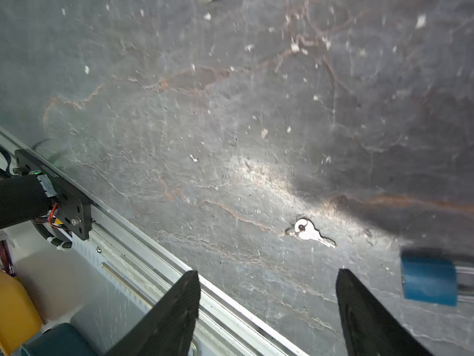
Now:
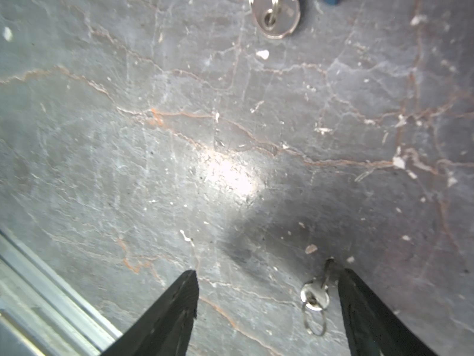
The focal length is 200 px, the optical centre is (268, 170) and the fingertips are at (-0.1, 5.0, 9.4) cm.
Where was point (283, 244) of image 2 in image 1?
[248, 137]
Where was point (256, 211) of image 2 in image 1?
[227, 120]
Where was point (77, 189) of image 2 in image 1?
[132, 153]
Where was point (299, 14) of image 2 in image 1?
out of view
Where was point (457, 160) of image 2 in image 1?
[326, 29]
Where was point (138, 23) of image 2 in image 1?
[145, 31]
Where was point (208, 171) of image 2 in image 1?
[196, 105]
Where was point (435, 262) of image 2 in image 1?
[338, 107]
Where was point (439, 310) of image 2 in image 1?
[354, 144]
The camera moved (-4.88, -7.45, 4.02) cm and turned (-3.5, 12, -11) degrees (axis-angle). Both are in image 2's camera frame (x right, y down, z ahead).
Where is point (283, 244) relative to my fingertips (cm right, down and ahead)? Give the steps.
Same point in image 1: (248, 137)
Lens distortion: small
Corrected for the turn = (248, 137) rotated by (3.5, -12, 11) degrees = (212, 115)
Shift in y = 115 - 244 = -129 px
Pixels from centre = 115 - 170 = -55 px
Depth = (focal length · move down - pixels from centre · move ahead) / shift = (200 · (-7.45) - (-55) · 4.02) / (-129) = (-1490 - (-221.1)) / (-129) = -1268.9 / (-129) = 9.8 cm
Right of the camera ≈ 0.7 cm
Down from the camera ≈ 3.4 cm
From the fingertips = (right, down, depth) - fingertips = (0.7, 3.4, 9.8) - (-0.1, 5.0, 9.4) = (0.8, -1.6, 0.4) cm
Between the fingers? maybe
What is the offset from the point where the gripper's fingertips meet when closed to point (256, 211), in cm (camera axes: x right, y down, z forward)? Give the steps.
Same point in image 1: (227, 120)
Lens distortion: small
Corrected for the turn = (227, 120) rotated by (3.5, -12, 11) degrees = (192, 91)
Shift in y = 91 - 211 = -120 px
Pixels from centre = 91 - 170 = -79 px
Depth = (focal length · move down - pixels from centre · move ahead) / shift = (200 · (-7.45) - (-79) · 4.02) / (-120) = (-1490 - (-317.58)) / (-120) = -1172.42 / (-120) = 9.8 cm
Right of the camera ≈ -0.6 cm
Down from the camera ≈ 1.8 cm
From the fingertips = (right, down, depth) - fingertips = (-0.6, 1.8, 9.8) - (-0.1, 5.0, 9.4) = (-0.5, -3.2, 0.4) cm
Between the fingers? no
